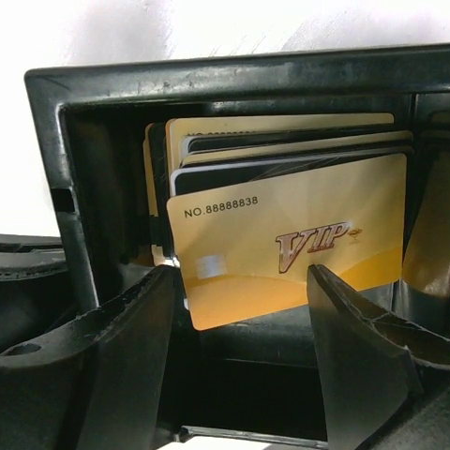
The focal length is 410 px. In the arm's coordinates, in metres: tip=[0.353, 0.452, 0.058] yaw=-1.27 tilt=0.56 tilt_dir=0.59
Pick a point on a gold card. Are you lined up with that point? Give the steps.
Gold card: at (258, 229)
Spot straight below the gripper: (239, 272)
Error right in the picture ≈ 0.008 m
Error up in the picture ≈ 0.019 m
Picture right, in the arm's axes = (cos(yaw), sin(yaw)) = (cos(-1.27), sin(-1.27)) = (0.296, -0.955)
Picture up, in the arm's axes = (-sin(yaw), cos(yaw)) = (0.955, 0.296)
Move = error right × picture right + error up × picture up = 0.008 × (0.296, -0.955) + 0.019 × (0.955, 0.296) = (0.021, -0.002) m
Goal = tip + move = (0.353, 0.452) + (0.021, -0.002) = (0.374, 0.450) m
Length of the move = √(0.021² + (-0.002)²) = 0.021 m
Lined up (within 0.02 m)? 0.021 ≥ 0.02, so no
